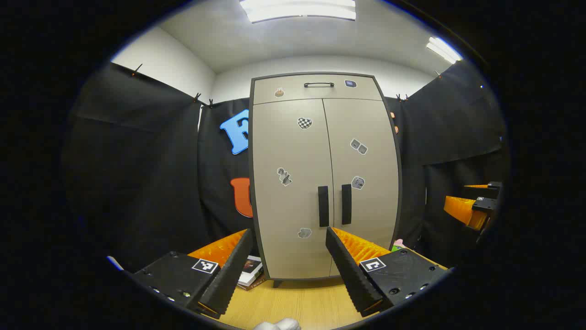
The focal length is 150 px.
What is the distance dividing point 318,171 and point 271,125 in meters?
0.220

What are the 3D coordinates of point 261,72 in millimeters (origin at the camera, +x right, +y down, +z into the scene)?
(-343, -1233, 1333)

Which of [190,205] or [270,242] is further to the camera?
[190,205]

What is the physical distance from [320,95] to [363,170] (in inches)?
12.86

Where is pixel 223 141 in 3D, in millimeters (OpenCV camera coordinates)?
(-463, -201, 919)

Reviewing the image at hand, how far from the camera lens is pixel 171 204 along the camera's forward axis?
59.7 cm

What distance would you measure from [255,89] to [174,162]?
0.653 m

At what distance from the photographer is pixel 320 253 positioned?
42.3 centimetres

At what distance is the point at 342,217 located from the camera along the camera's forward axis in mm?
420

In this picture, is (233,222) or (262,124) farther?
(233,222)

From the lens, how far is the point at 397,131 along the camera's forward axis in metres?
0.674

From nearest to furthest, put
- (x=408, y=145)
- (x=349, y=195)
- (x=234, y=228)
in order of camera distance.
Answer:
(x=349, y=195)
(x=408, y=145)
(x=234, y=228)

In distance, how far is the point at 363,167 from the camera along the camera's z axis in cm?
43.7

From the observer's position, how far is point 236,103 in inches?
37.12

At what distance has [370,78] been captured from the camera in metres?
0.443

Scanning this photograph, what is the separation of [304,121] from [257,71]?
1.481 meters

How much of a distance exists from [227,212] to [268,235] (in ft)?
1.945

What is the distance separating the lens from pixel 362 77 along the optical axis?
454 millimetres

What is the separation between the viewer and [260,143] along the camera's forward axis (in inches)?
17.50

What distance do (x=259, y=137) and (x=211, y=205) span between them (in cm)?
75.6

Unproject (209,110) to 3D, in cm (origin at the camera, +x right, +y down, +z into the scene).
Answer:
(-62.2, -49.1, 92.4)

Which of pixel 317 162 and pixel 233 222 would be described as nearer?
pixel 317 162

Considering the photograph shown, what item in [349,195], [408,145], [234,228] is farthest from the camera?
[234,228]
